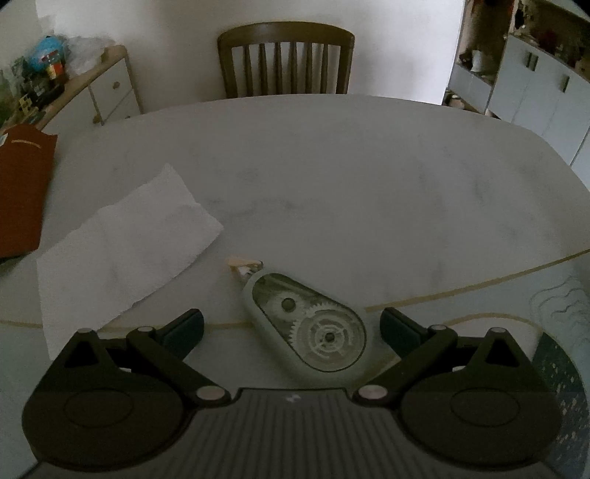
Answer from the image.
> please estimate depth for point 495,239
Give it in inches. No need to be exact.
8 in
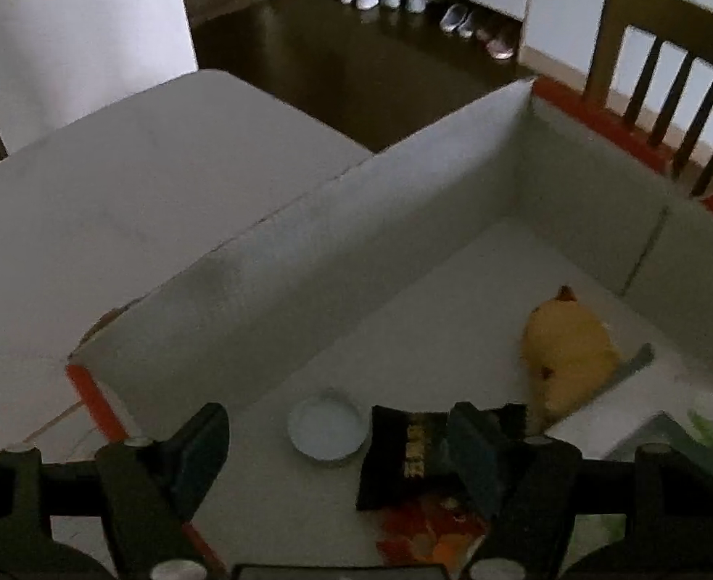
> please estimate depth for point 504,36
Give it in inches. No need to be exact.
77 in
